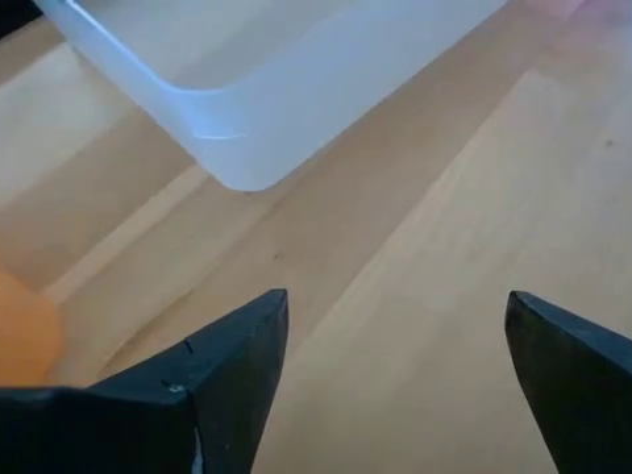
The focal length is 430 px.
Q: Of the surface at <390, 416> and the surface at <229, 73>, which sits deeper in the scene?
A: surface at <229, 73>
Q: When you look at this photo, can you tell me which of the two, the surface at <283, 379> or the surface at <295, 252>, is positioned farther away from the camera that took it?
A: surface at <295, 252>
Q: For the log: distance between the surface at <138, 312> and the surface at <229, 73>, in millimetres? Just the number.
A: 130
Q: Looking at this photo, what's the depth of the surface at <138, 312>, in millimetres? Just the number.
A: 168
Q: Please identify which of the surface at <408, 354> and the surface at <497, 142> is nearest the camera.
A: surface at <408, 354>
